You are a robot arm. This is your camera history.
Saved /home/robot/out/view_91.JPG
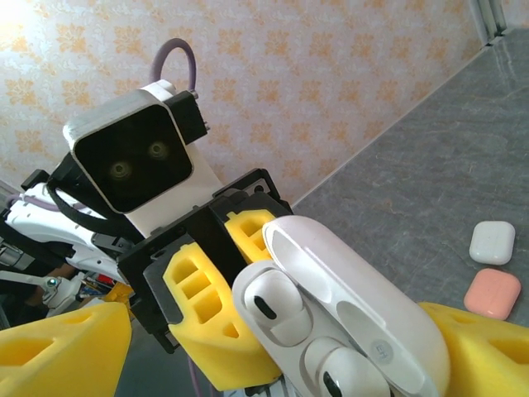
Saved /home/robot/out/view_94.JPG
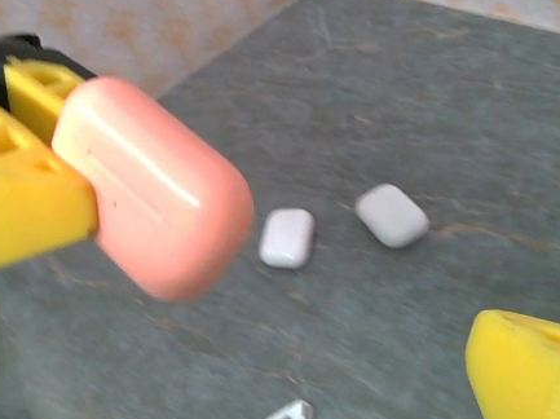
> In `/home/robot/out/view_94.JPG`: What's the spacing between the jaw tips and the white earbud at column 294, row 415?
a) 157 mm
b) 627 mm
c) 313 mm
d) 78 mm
c
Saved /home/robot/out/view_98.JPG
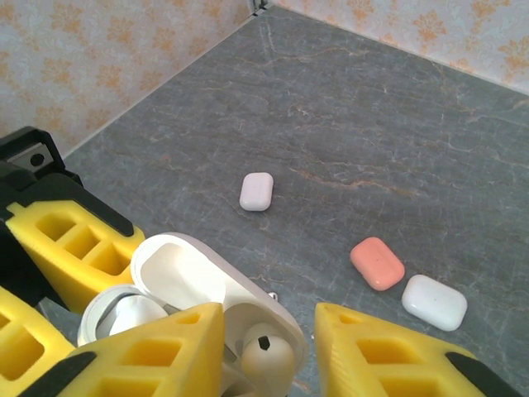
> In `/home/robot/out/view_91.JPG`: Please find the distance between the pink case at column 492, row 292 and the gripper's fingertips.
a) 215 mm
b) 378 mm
b
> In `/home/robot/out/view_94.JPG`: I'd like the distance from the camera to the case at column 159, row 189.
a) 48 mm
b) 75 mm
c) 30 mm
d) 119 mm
d
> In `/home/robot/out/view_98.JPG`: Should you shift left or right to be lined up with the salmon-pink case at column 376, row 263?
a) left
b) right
b
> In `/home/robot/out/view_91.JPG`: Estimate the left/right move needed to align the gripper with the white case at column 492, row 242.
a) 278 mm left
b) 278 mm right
b
